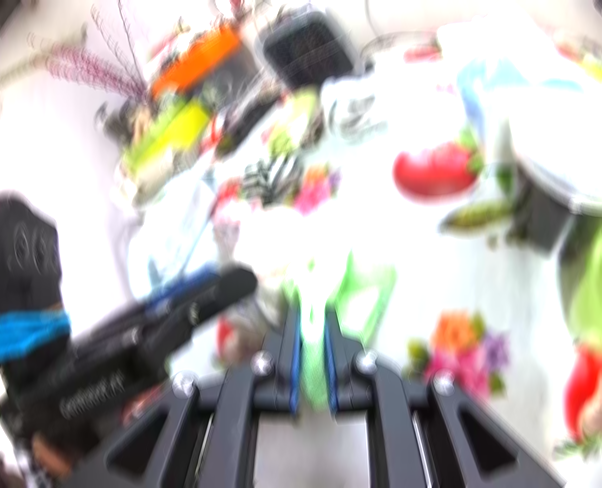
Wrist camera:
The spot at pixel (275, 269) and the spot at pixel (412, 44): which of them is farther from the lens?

the spot at pixel (412, 44)

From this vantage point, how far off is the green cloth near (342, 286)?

about 0.141 m

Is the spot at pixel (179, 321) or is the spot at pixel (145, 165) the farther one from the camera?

the spot at pixel (145, 165)

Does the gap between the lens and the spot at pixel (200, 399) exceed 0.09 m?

nope

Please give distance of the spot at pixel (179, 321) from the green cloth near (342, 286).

about 0.089 m

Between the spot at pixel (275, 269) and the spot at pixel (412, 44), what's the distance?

about 0.422 m

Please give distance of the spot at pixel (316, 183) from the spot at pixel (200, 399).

about 0.192 m

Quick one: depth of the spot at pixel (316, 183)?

about 0.220 m

